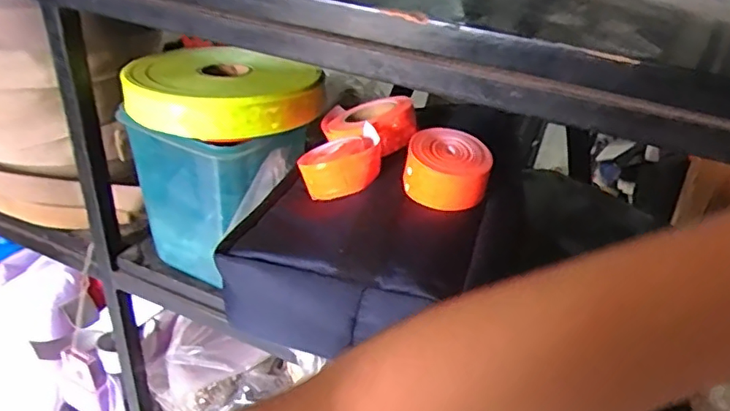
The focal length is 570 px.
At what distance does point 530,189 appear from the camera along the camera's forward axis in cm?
45.7

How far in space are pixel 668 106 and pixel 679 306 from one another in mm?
152

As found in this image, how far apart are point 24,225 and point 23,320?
0.784ft

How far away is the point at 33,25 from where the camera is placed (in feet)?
1.51

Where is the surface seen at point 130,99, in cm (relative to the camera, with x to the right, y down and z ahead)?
(-17.1, -7.7, 42.1)

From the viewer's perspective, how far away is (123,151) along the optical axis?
1.881ft

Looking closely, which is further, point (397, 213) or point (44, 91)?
point (44, 91)

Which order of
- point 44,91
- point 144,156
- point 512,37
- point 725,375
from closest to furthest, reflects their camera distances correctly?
point 725,375, point 512,37, point 144,156, point 44,91

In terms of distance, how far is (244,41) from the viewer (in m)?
0.37

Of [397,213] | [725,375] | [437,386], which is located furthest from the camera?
[397,213]

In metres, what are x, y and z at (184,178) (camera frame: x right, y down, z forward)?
(-0.139, -0.021, 0.445)

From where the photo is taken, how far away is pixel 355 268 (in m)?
0.31

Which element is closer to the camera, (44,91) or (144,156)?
(144,156)

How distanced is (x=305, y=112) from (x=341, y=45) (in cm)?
10.8

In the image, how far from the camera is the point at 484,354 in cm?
20.2

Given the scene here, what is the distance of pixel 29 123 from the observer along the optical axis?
0.51 m

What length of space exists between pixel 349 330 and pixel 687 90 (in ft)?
0.68

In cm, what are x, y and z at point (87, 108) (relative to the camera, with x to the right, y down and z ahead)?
(-23.0, -8.0, 47.8)

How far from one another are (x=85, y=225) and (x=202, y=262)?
147mm

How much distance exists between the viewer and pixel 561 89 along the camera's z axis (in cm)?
29.7

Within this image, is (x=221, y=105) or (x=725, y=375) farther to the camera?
(x=221, y=105)

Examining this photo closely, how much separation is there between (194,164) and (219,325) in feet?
0.53

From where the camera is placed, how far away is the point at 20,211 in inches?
21.72
